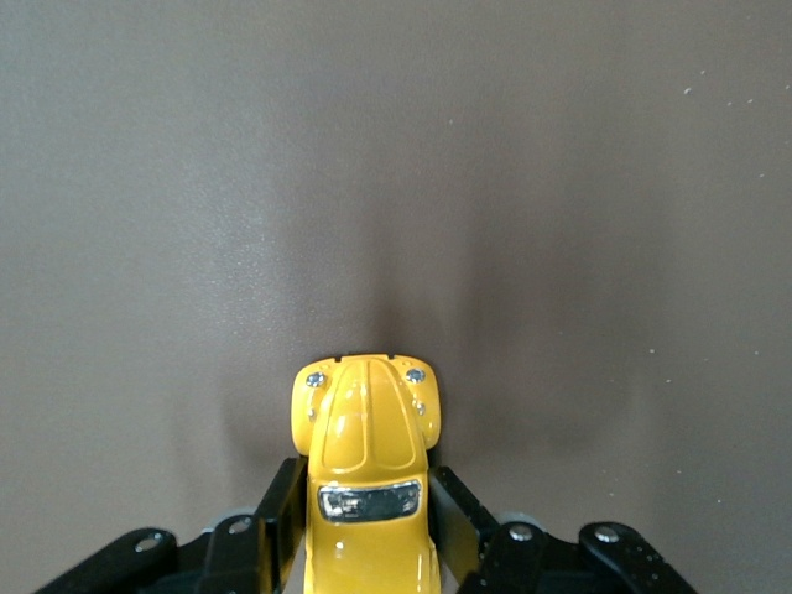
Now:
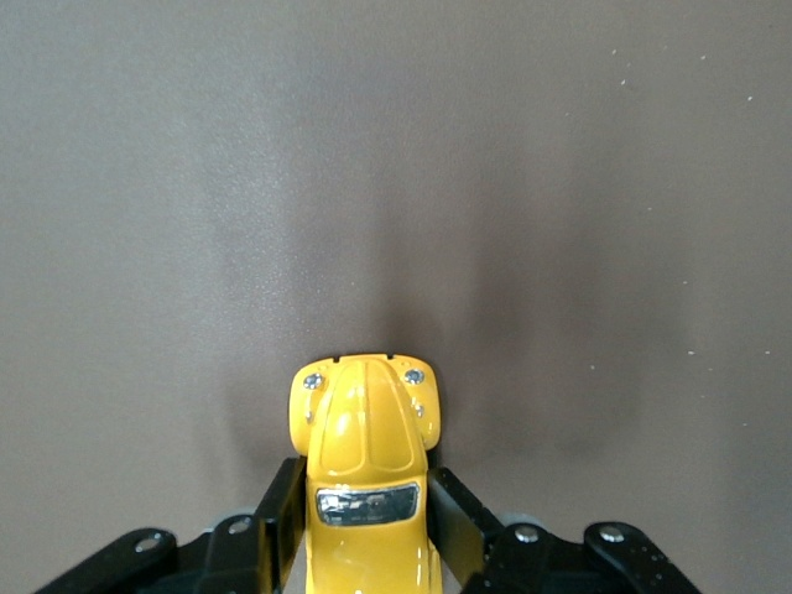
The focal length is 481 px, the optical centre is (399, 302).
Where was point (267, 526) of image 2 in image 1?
on the gripper
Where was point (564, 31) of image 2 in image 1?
[563, 458]
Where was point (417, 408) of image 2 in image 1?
moved
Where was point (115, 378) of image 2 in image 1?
out of view
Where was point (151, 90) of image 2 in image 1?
[203, 517]
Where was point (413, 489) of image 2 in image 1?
moved
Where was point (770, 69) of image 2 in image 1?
[736, 480]
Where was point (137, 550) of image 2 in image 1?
on the gripper
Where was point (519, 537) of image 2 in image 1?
on the gripper
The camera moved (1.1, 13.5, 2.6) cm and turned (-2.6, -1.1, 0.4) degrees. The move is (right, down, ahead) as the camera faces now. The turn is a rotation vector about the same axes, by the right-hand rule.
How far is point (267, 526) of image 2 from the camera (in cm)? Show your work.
In image 1: it moves with the camera, so can't triangulate
Estimated depth ≈ 12.1 cm
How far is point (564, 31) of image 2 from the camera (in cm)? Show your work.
In image 1: (563, 458)
Lens distortion: small
Corrected for the turn = (563, 458) rotated by (2.6, 1.1, -0.4) degrees = (572, 434)
Shift in y = 434 − 31 = 403 px
Pixels from centre = 434 − 302 = 132 px
Depth = (focal length × move down − pixels from centre × move ahead) ÷ shift = (481 × 13.5 − 132 × 2.6) ÷ 403 = (6493.5 − 343.2) ÷ 403 = 6150.3 ÷ 403 = 15.3 cm
